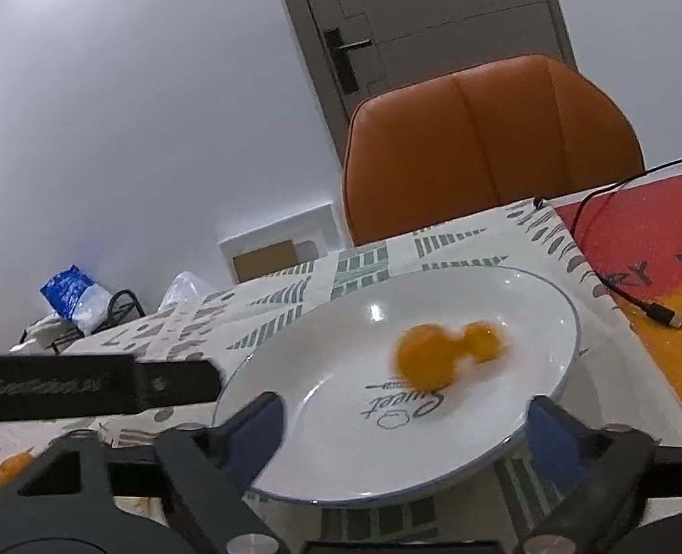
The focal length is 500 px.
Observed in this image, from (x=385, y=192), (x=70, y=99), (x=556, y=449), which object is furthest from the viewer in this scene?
(x=70, y=99)

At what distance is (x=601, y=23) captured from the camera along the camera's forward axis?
1175 mm

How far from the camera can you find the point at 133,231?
75.16 inches

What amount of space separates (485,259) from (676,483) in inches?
14.03

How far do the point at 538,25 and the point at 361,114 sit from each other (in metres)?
1.100

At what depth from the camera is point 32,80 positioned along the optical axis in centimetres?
170.7

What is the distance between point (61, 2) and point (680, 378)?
2217 millimetres

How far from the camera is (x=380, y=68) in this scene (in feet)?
5.218

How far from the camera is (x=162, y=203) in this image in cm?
185.3

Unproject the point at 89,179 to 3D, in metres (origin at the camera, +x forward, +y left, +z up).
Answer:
(1.847, 1.028, 0.388)

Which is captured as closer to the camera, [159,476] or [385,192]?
[159,476]

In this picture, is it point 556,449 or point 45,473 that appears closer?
point 45,473

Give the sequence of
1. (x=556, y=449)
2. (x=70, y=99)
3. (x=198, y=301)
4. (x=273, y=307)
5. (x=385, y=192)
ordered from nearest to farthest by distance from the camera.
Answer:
(x=556, y=449) < (x=273, y=307) < (x=198, y=301) < (x=385, y=192) < (x=70, y=99)

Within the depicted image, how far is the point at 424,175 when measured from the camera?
0.760 m

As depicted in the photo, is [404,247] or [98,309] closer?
[404,247]

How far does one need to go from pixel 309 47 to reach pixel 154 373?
163.6 centimetres

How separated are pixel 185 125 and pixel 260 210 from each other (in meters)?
0.425

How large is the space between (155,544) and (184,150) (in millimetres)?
1869

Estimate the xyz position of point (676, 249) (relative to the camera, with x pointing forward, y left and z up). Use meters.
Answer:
(0.329, -0.257, 0.022)

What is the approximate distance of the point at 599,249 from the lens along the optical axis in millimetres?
379

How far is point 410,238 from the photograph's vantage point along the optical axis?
0.542 m

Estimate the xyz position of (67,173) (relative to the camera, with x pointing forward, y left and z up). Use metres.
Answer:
(1.847, 1.144, 0.423)

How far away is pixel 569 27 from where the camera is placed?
4.637 ft
